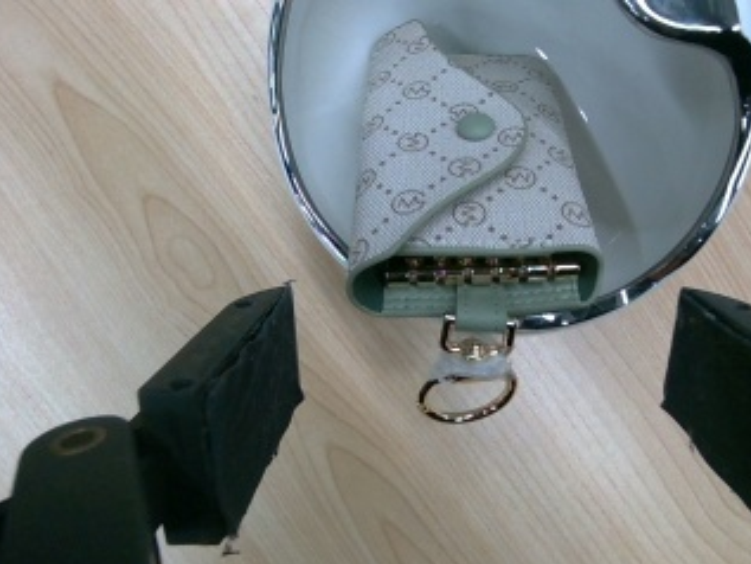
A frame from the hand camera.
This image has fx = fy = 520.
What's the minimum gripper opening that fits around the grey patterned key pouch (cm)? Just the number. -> 5.9
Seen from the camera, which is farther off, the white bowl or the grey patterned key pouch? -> white bowl
